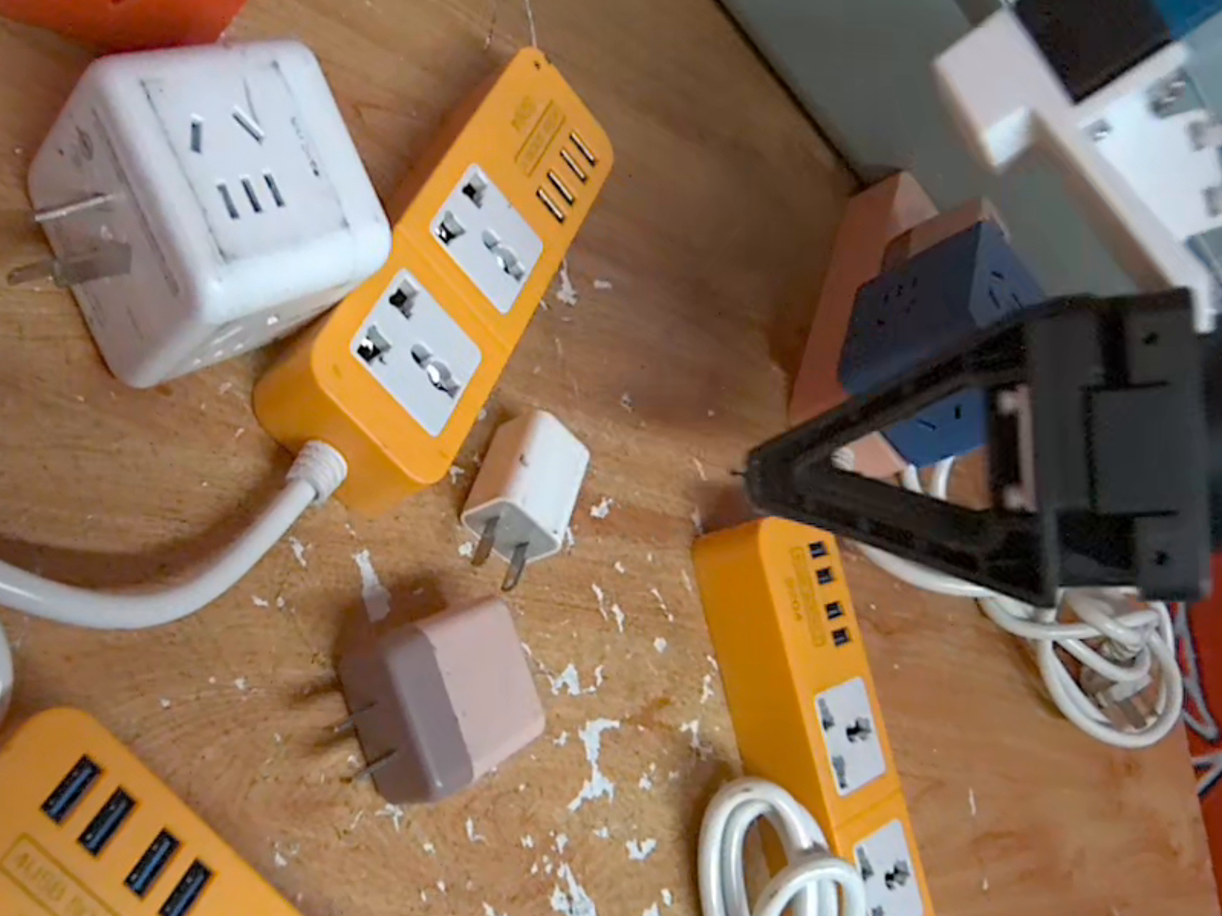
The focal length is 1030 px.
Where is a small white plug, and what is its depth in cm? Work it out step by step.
Pixel: (526, 480)
Endpoints: (504, 559), (553, 414)
Size in pixels = sqrt((553 - 504)**2 + (559 - 414)**2) = 153 px
Actual size ~ 4.4 cm
Distance from the camera = focal length * actual size / size in pixels = 1030 * 4.4 / 153 = 29.6 cm
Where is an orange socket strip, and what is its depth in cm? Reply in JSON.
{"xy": [69, 893], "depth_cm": 19.7}
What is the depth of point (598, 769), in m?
0.330
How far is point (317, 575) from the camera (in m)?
0.282
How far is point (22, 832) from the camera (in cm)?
19.4
